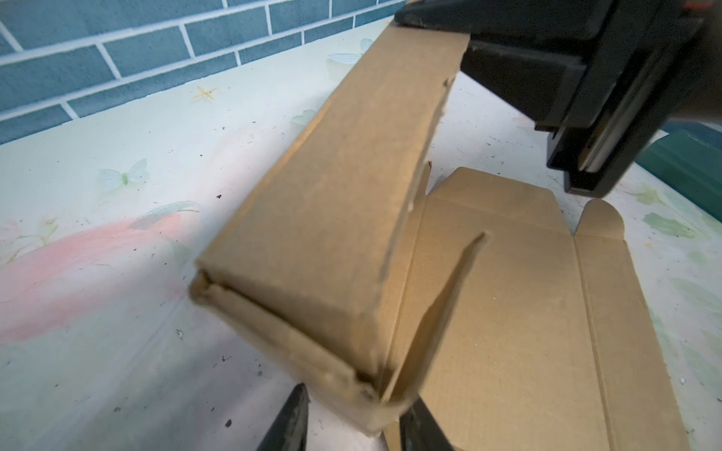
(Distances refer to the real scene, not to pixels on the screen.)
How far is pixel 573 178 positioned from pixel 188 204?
0.281 meters

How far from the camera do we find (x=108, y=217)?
0.740 feet

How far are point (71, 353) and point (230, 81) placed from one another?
33.0cm

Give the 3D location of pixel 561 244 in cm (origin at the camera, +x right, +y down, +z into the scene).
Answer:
(20.2, -0.2, 24.3)

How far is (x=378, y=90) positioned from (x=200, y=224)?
20.4 centimetres

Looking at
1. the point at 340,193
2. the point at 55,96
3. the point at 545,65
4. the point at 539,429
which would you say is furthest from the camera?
the point at 55,96

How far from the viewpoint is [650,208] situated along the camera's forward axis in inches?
11.16

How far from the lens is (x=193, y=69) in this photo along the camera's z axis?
36.3 centimetres

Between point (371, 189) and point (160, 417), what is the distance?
0.619 ft

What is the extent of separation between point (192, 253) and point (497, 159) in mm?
339

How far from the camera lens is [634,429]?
6.66 inches

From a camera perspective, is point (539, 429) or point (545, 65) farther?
point (539, 429)

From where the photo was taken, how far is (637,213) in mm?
277

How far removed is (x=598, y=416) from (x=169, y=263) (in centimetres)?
33.3

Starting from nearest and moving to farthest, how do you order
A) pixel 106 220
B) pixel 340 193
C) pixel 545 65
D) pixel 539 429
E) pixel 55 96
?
pixel 340 193, pixel 545 65, pixel 539 429, pixel 106 220, pixel 55 96

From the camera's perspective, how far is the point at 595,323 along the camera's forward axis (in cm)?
20.6

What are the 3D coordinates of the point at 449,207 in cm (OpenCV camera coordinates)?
(9.9, -3.6, 25.5)

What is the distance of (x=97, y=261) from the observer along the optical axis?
0.204 meters

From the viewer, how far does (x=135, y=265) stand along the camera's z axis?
204 millimetres

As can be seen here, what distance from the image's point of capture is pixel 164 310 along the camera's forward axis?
18.8cm

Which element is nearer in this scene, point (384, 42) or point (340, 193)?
point (340, 193)

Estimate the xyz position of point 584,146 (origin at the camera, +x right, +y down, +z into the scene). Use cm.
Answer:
(9.6, -3.8, 10.4)

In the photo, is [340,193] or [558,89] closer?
[340,193]
